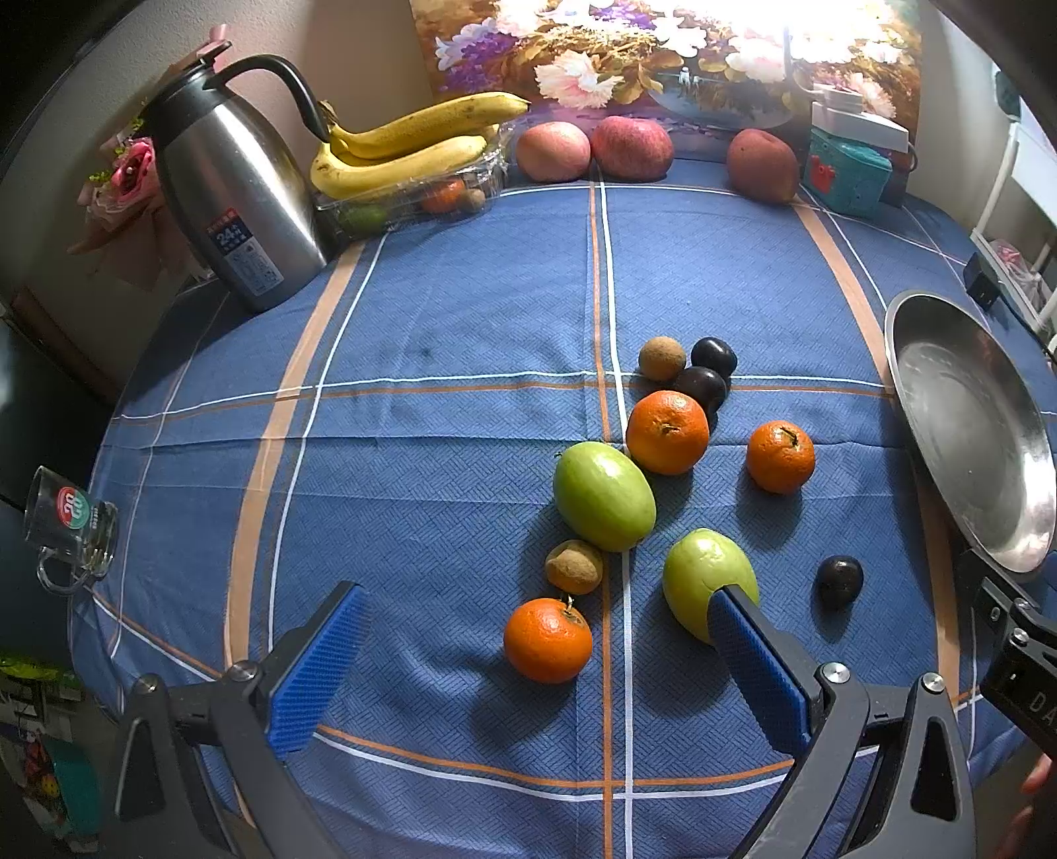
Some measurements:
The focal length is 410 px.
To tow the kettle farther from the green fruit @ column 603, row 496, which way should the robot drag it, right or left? left
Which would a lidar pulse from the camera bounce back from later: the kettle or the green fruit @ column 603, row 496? the kettle
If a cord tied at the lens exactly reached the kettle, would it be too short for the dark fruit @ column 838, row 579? no
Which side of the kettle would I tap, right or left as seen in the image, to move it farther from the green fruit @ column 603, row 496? right
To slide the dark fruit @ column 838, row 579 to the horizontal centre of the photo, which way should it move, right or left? left
